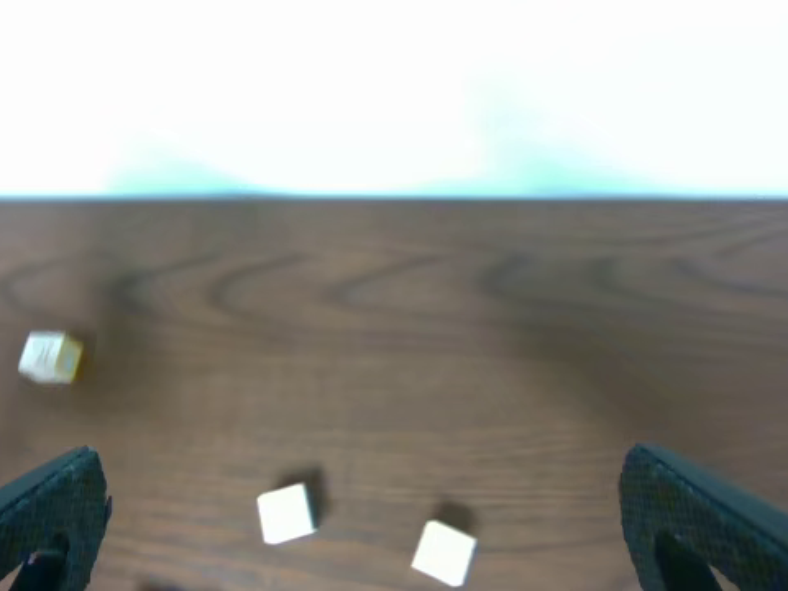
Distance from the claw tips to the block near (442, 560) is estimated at 282 millimeters.
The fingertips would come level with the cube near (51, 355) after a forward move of 287 millimeters.
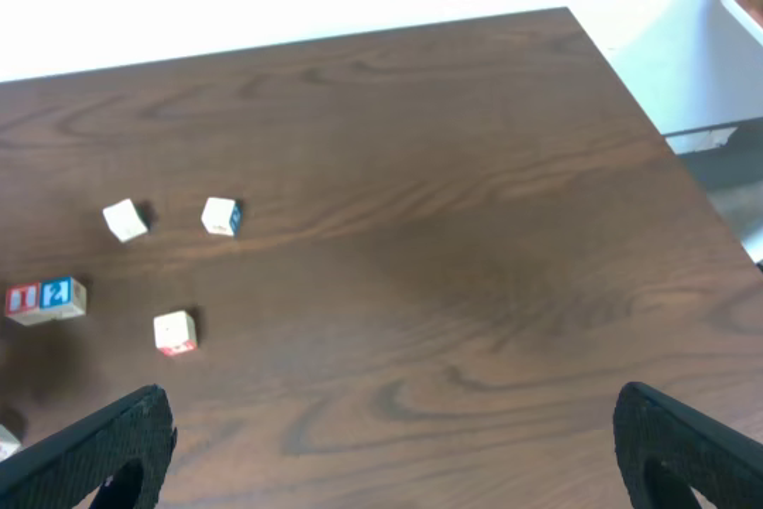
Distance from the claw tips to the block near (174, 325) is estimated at 408 millimeters.
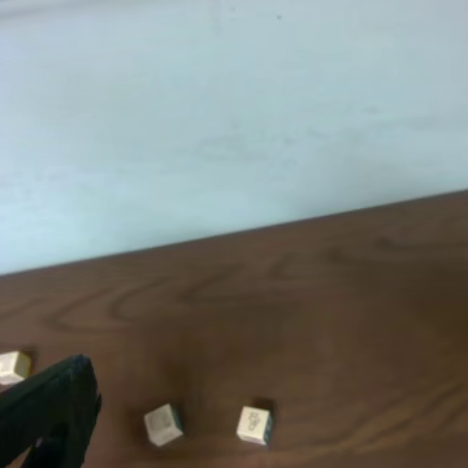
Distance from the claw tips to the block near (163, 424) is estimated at 446 millimeters.
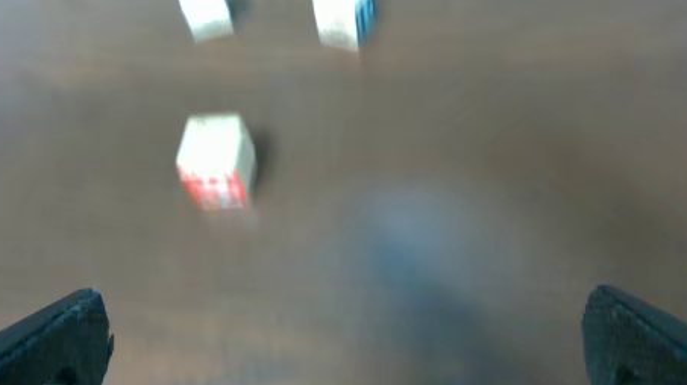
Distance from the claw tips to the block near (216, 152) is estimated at 166 millimeters.
